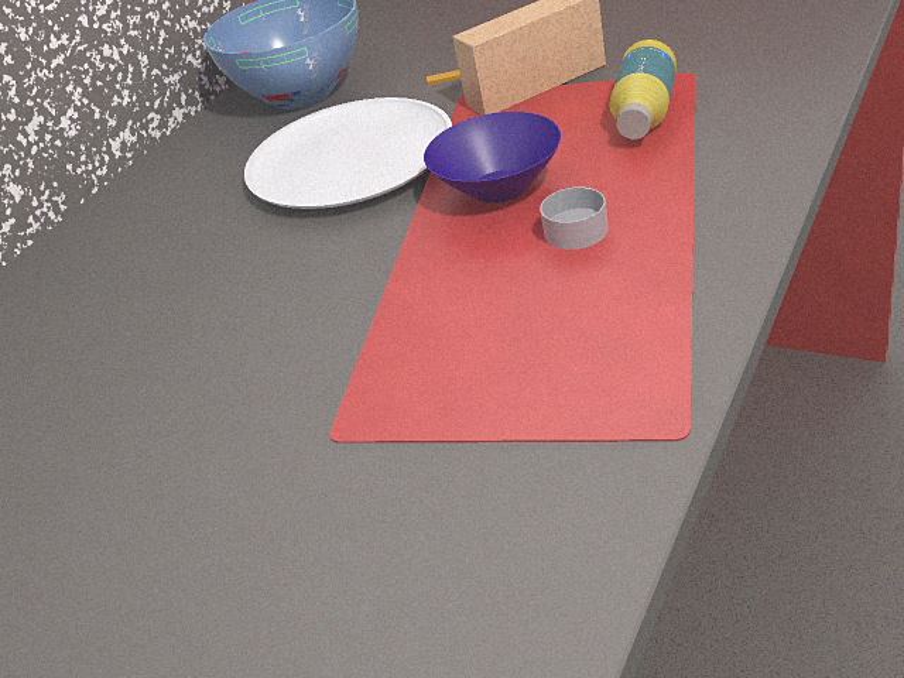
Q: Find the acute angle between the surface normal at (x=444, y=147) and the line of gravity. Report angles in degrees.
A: 55
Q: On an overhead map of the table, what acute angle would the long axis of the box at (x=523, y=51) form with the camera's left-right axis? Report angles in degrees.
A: 29
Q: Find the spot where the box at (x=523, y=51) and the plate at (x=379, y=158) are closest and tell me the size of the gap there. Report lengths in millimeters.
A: 35
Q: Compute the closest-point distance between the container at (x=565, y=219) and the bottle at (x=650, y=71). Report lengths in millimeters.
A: 106
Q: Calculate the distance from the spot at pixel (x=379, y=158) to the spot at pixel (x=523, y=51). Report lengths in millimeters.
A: 183
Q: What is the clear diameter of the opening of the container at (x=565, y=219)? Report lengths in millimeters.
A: 51
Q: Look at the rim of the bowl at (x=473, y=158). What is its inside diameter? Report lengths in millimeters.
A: 121
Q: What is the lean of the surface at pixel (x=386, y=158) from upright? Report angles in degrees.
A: 90
